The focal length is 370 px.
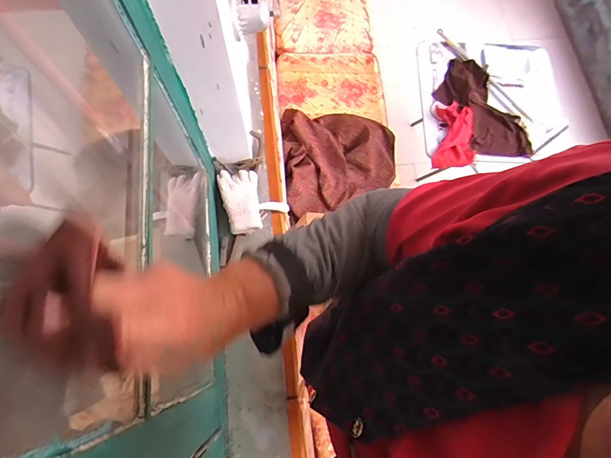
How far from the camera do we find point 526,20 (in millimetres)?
2258

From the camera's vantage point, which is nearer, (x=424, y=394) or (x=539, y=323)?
(x=539, y=323)

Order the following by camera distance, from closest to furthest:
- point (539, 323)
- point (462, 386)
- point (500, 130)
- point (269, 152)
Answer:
point (539, 323) < point (462, 386) < point (269, 152) < point (500, 130)

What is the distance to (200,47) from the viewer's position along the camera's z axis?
583mm

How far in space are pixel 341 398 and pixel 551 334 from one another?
0.202 meters

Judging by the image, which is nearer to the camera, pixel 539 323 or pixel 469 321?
pixel 539 323

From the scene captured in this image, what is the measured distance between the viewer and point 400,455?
27.4 centimetres

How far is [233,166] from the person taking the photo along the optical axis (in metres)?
0.934

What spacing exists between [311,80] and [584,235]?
1.718 meters

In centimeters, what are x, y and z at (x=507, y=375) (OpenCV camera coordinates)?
(12.0, 8.7, 22.3)

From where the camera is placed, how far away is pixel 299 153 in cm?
155.5

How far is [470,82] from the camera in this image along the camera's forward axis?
1606mm

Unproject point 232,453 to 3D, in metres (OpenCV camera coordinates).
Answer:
(-0.145, 0.446, 0.744)

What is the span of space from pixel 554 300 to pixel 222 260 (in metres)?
0.724

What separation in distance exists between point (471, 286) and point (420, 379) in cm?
8.0

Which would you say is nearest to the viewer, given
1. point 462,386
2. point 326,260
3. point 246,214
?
point 462,386

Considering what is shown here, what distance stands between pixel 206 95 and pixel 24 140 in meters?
0.298

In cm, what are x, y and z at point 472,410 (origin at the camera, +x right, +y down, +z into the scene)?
(10.6, 11.5, 23.8)

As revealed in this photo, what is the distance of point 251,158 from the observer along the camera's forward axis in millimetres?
932

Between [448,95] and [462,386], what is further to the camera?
[448,95]

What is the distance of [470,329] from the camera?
24.8 cm

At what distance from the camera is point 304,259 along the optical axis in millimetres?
381

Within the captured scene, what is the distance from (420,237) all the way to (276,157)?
0.856m
